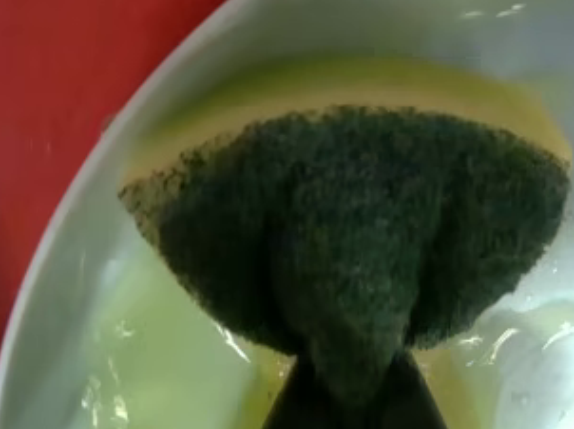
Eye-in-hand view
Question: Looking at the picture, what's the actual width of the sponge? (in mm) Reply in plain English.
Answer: The sponge is approximately 56 mm in width.

